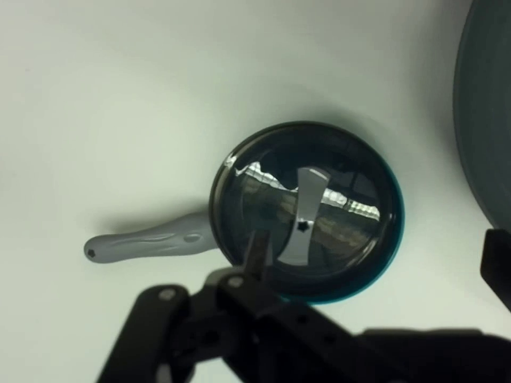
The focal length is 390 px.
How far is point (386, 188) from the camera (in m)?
0.23
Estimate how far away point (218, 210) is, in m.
0.24
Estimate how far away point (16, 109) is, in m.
0.27
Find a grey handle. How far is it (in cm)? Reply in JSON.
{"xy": [313, 176], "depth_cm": 24.0}
